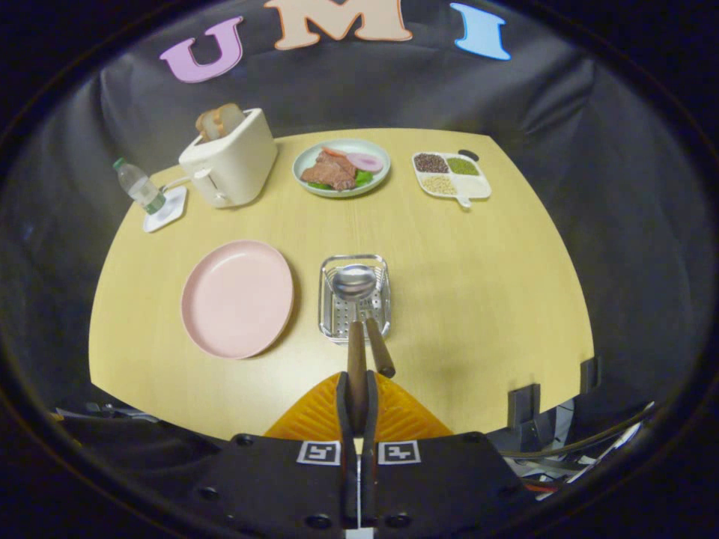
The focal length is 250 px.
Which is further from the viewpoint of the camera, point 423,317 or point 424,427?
point 423,317

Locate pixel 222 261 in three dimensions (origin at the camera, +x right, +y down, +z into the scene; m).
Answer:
(-0.242, -0.018, 0.386)

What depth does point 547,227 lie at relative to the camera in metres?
0.41

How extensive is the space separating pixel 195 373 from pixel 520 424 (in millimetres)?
505

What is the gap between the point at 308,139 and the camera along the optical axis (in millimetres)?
573

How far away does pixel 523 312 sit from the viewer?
0.33 meters

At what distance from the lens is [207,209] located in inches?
18.33

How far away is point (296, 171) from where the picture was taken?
0.47 metres

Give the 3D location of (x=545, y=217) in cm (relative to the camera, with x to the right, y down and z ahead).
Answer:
(41.9, -14.1, 42.4)

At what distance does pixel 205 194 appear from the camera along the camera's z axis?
400 millimetres

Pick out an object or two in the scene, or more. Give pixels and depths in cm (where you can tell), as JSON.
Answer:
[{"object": "water bottle", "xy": [138, 185]}, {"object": "cream toaster", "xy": [230, 159], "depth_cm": 34.0}, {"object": "spoon", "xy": [354, 281]}, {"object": "round pink plate", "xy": [237, 297], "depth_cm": 36.0}, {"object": "wire cutlery holder", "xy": [327, 299]}, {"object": "wooden table", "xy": [475, 299], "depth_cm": 34.5}]

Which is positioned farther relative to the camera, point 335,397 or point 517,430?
point 517,430

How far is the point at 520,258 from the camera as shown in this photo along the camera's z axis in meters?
0.38

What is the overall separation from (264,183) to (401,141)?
1.207ft

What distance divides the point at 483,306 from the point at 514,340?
8.2 cm

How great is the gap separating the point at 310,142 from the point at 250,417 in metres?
0.70

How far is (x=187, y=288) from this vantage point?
13.51 inches

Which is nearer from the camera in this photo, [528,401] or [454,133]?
[528,401]
